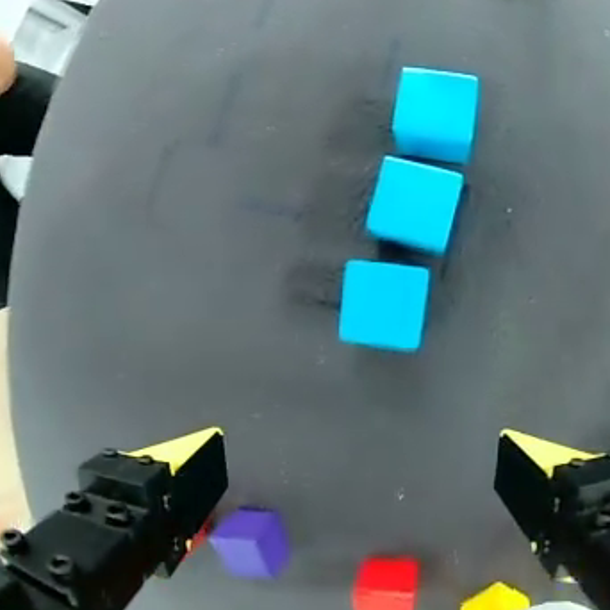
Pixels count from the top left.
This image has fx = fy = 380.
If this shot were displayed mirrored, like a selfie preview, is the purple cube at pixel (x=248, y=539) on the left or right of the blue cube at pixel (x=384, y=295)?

right

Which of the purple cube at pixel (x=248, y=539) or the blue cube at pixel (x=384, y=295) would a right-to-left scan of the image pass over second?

the purple cube

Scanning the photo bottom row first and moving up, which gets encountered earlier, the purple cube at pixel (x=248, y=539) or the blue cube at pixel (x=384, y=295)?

the purple cube

